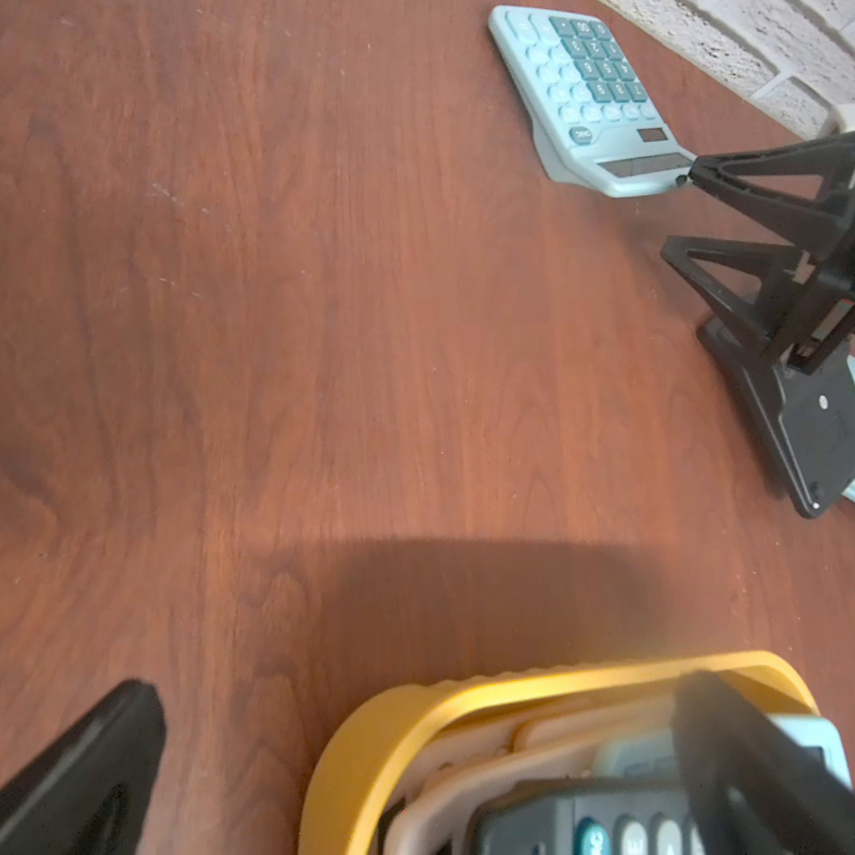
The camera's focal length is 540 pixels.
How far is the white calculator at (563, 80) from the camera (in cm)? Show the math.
Actual size ≈ 14.5 cm
Opposite edges: (514, 6), (640, 195)
Apparent size = √((640 − 514)² + (195 − 6)²) = 227 px
Distance = focal length × actual size ÷ apparent size = 540 × 14.5 ÷ 227 = 34.5 cm
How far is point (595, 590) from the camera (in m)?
0.289
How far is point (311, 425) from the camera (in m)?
0.230
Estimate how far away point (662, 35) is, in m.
0.503
